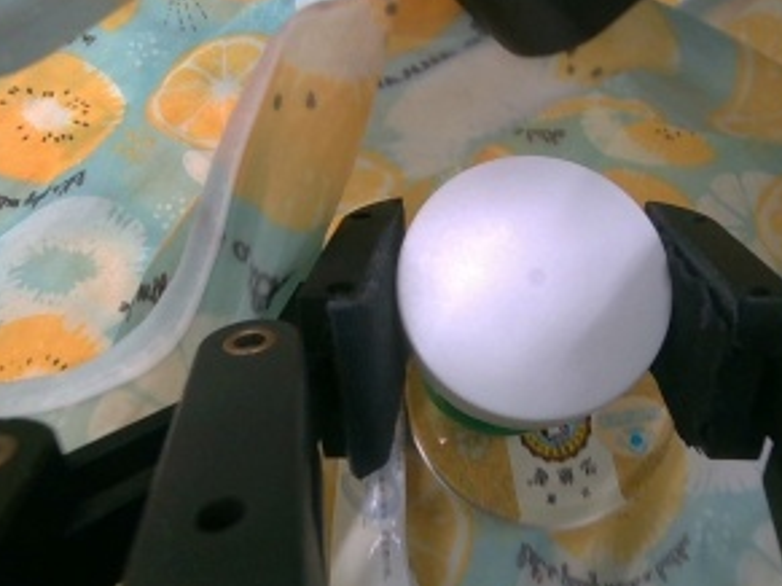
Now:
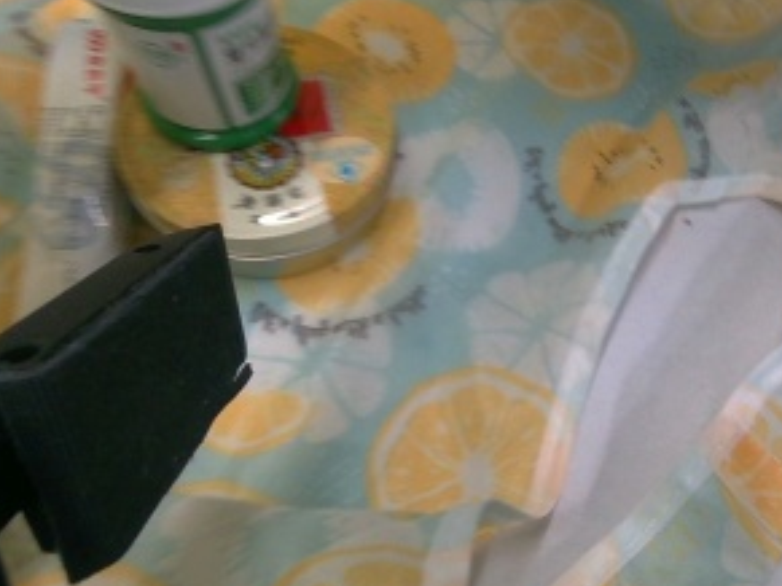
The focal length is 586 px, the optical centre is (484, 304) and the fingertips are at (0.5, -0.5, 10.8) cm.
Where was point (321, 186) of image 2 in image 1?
[613, 460]
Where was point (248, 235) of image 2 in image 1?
[544, 518]
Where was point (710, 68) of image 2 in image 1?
out of view
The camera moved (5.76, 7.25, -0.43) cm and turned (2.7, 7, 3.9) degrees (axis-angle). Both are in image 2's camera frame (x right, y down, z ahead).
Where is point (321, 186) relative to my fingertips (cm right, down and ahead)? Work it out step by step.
In image 1: (613, 460)
Lens distortion: small
Corrected for the turn = (613, 460) rotated by (-2.7, -7, -3.9) degrees = (552, 480)
Disparity in y = 480 - 186 = 294 px
Pixels from centre = 480 - 304 = 176 px
Depth = (focal length · move down - pixels from centre · move ahead) / disparity = (586 · 7.25 - 176 · (-0.43)) / 294 = (4248.5 - (-75.68)) / 294 = 4324.18 / 294 = 14.7 cm
Right of the camera = (x - centre x) · depth / focal length = (321 - 484) · 14.7 / 586 = -4.1 cm
Down from the camera = (y - centre y) · depth / focal length = (186 - 304) · 14.7 / 586 = -3.0 cm
From the fingertips = (right, down, depth) - fingertips = (-4.1, -3.0, 14.7) - (0.5, -0.5, 10.8) = (-4.6, -2.5, 3.9) cm
Between the fingers? no
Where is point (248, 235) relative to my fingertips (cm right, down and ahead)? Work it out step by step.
In image 1: (544, 518)
Lens distortion: small
Corrected for the turn = (544, 518) rotated by (-2.7, -7, -3.9) degrees = (488, 546)
Disparity in y = 546 - 235 = 311 px
Pixels from centre = 546 - 304 = 242 px
Depth = (focal length · move down - pixels from centre · move ahead) / disparity = (586 · 7.25 - 242 · (-0.43)) / 311 = (4248.5 - (-104.06)) / 311 = 4352.56 / 311 = 14.0 cm
Right of the camera = (x - centre x) · depth / focal length = (248 - 484) · 14.0 / 586 = -5.6 cm
Down from the camera = (y - centre y) · depth / focal length = (235 - 304) · 14.0 / 586 = -1.6 cm
From the fingertips = (right, down, depth) - fingertips = (-5.6, -1.6, 14.0) - (0.5, -0.5, 10.8) = (-6.1, -1.1, 3.2) cm
Between the fingers? no
